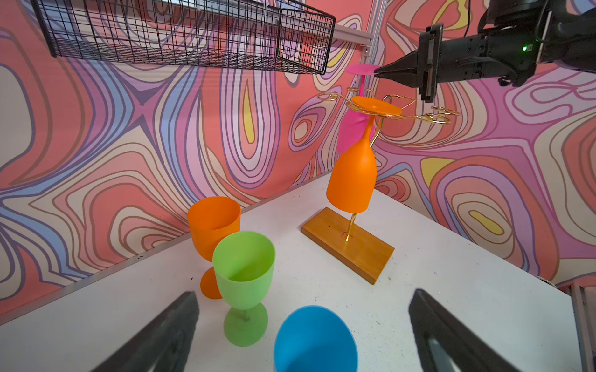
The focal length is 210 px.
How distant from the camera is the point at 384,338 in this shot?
0.39 meters

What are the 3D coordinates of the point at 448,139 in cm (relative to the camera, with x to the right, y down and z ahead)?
(46.2, -13.4, 64.7)

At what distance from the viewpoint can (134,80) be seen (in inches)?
14.60

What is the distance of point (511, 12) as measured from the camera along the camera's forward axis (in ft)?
0.88

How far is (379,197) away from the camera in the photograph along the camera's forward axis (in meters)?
0.76

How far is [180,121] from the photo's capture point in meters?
0.45

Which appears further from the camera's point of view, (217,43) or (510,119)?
(510,119)

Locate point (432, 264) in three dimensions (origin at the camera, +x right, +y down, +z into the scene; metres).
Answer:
(0.339, 0.185, 0.538)

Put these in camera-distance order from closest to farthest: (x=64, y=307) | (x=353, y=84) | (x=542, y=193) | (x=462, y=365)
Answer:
(x=462, y=365)
(x=64, y=307)
(x=542, y=193)
(x=353, y=84)

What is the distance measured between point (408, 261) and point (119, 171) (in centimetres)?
66.4

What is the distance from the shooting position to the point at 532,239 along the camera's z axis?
1.874 ft

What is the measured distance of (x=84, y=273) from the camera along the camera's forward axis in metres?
0.43

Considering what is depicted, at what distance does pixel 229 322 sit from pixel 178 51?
0.47 meters

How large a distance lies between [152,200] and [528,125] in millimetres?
904

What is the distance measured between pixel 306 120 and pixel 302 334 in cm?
58.2

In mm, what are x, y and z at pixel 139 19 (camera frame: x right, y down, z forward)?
(-256, -251, 344)

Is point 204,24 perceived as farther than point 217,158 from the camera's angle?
No

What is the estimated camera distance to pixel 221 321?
14.98 inches

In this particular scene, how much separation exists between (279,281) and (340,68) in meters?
0.65

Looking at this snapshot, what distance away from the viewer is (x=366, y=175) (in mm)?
357

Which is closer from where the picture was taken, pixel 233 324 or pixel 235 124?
pixel 233 324

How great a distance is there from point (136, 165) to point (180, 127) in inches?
4.30

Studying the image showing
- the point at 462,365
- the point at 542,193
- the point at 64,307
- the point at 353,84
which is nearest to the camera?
the point at 462,365
